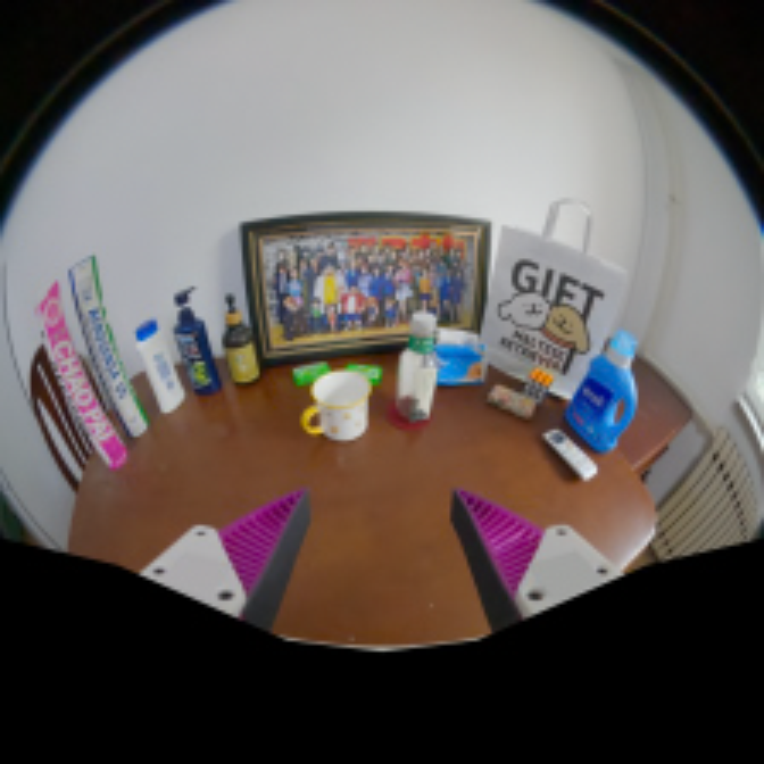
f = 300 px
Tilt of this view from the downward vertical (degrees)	53 deg
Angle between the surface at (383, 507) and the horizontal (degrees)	0 deg
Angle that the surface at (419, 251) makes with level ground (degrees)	78 deg
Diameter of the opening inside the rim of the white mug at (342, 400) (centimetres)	8.4 centimeters
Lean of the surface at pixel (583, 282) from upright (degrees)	3 deg
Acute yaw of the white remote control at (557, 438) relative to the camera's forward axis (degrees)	21 deg
